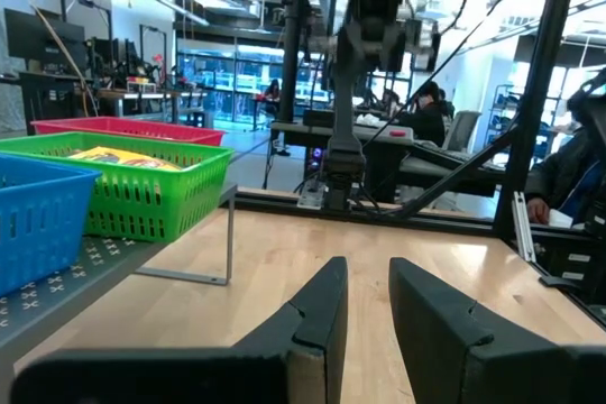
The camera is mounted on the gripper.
how much left or right till im lined up with the blue basket located at (x=33, y=201)
Answer in mm.
160 mm to the left.
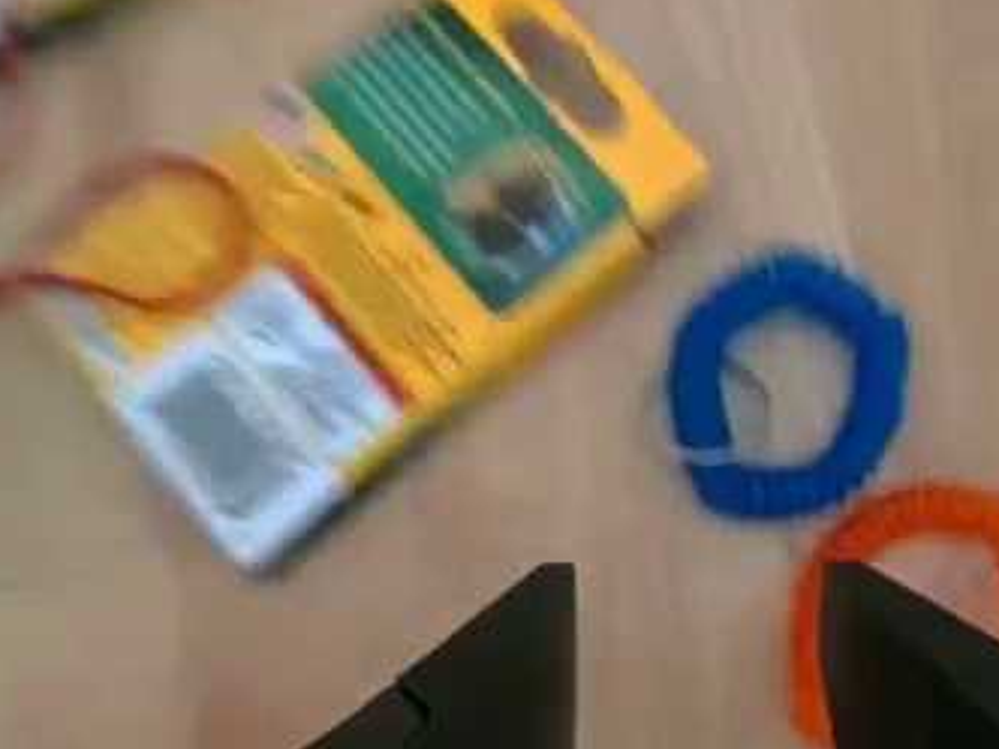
how much left or right till im lined up with the yellow-orange crayon box located at (x=464, y=163)
Answer in mm.
37 mm to the left.
